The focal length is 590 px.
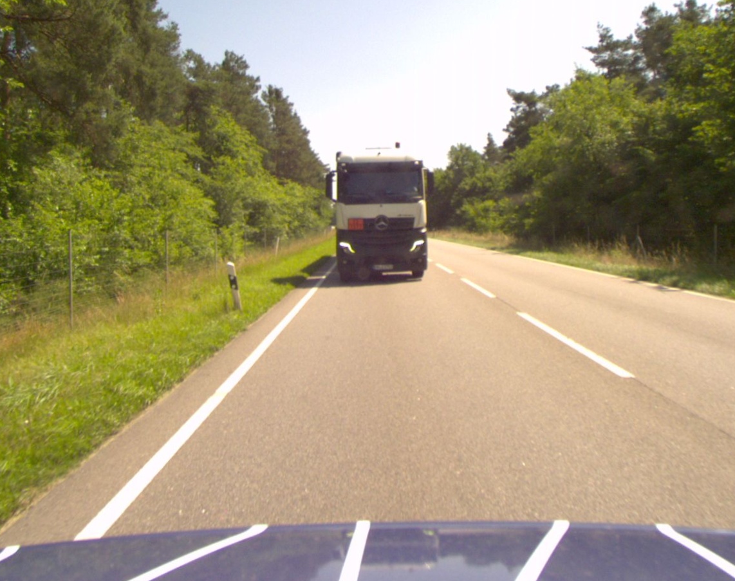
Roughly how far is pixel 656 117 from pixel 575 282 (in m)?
16.8

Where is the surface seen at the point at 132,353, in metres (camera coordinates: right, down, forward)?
(-3.11, 0.81, 7.86)

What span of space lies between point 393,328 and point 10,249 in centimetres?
1030

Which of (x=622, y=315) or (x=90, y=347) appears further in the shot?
(x=622, y=315)

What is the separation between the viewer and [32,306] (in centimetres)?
1265

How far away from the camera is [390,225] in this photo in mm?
16588

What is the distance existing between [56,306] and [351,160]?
796 cm

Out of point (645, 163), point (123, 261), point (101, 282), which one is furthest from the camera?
point (645, 163)

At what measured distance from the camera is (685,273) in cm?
1644

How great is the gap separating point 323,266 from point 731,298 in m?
14.8

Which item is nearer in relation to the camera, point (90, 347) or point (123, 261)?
point (90, 347)

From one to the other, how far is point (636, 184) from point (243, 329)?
77.1ft

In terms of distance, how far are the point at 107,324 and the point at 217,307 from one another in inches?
85.1

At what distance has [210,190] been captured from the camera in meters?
37.7

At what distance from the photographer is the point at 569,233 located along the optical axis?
35440 millimetres

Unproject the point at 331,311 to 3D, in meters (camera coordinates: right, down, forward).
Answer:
(-0.71, 0.37, 11.41)

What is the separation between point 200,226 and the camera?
1143 inches

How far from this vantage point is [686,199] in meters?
23.3

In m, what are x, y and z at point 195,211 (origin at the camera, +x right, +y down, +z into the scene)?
(-8.92, -4.16, 29.94)

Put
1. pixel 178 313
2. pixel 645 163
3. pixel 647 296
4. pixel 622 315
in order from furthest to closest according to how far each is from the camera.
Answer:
pixel 645 163 → pixel 647 296 → pixel 178 313 → pixel 622 315

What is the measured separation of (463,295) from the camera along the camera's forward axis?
525 inches

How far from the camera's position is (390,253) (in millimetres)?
16667

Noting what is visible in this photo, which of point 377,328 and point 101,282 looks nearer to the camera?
point 377,328
